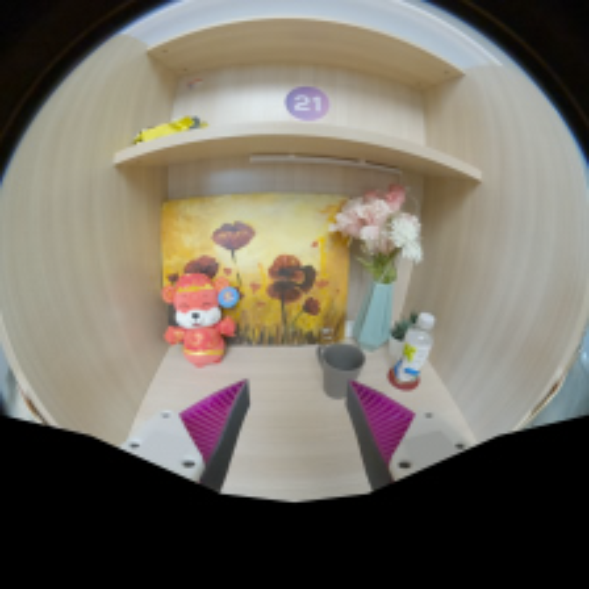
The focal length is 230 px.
Now determine: the spot at pixel 340,232 or the spot at pixel 366,393, which is farther from the camera? Reply in plain English.
Comparing the spot at pixel 340,232 with the spot at pixel 366,393, the object at greater depth is the spot at pixel 340,232.
Now determine: the spot at pixel 343,282 or the spot at pixel 358,403, which is farther from the camera? Reply in plain English.
Comparing the spot at pixel 343,282 with the spot at pixel 358,403, the object at greater depth is the spot at pixel 343,282.
Now determine: the spot at pixel 348,198 or the spot at pixel 172,140, which is farther from the camera? Reply in plain English.
Comparing the spot at pixel 348,198 with the spot at pixel 172,140, the object at greater depth is the spot at pixel 348,198.
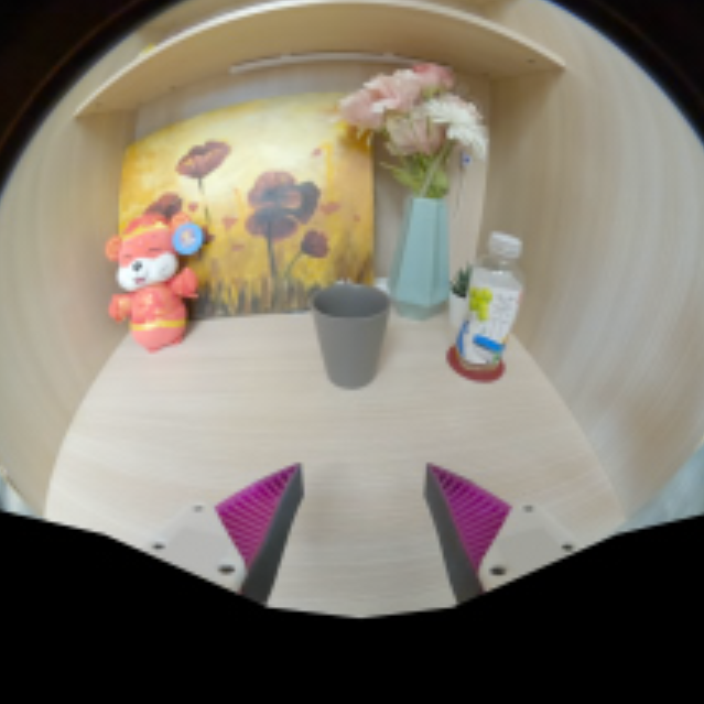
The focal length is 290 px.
Now determine: the spot at pixel 355,312 or the spot at pixel 213,219, which is farther from the camera? Reply in plain English.
Comparing the spot at pixel 355,312 with the spot at pixel 213,219, the object at greater depth is the spot at pixel 213,219.
Now determine: the spot at pixel 342,467 or the spot at pixel 176,170, which is farther from the camera? Reply in plain English.
Comparing the spot at pixel 342,467 with the spot at pixel 176,170, the object at greater depth is the spot at pixel 176,170.
Now determine: the spot at pixel 338,418 or the spot at pixel 342,457, which is farther from the camera? Reply in plain English.
Comparing the spot at pixel 338,418 with the spot at pixel 342,457, the object at greater depth is the spot at pixel 338,418.
